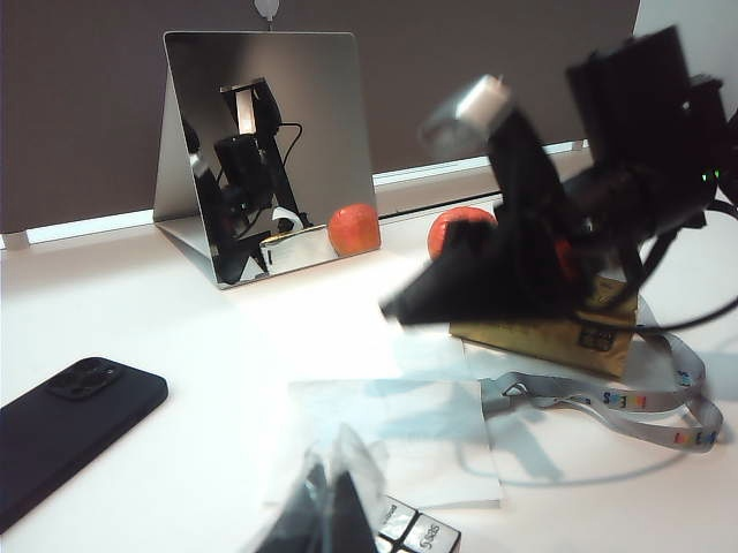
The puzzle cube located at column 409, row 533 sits 8 in from the camera.
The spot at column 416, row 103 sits 32 in from the camera.
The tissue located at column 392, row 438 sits 13 in from the camera.
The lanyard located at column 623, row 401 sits 14 in from the camera.
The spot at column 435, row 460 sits 12 in from the camera.
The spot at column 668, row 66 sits 11 in from the camera.
